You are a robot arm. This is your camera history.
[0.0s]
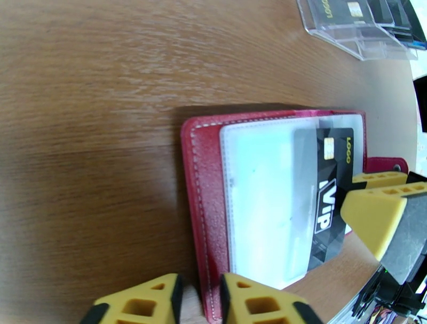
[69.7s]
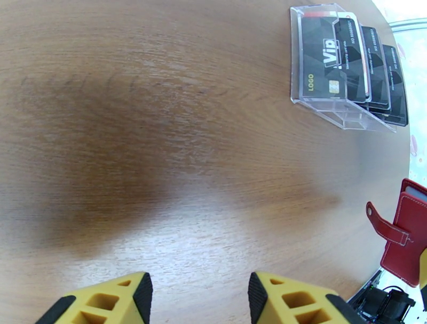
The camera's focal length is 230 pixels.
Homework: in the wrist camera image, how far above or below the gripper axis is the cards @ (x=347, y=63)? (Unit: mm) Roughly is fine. up 96 mm
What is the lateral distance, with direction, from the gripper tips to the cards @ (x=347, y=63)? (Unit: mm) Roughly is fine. right 115 mm
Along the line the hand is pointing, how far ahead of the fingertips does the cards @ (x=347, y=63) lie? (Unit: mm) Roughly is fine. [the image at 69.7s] roughly 104 mm
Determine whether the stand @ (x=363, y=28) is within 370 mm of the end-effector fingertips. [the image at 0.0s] yes
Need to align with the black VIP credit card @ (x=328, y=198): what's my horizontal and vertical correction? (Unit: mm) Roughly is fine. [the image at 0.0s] right 67 mm, up 19 mm
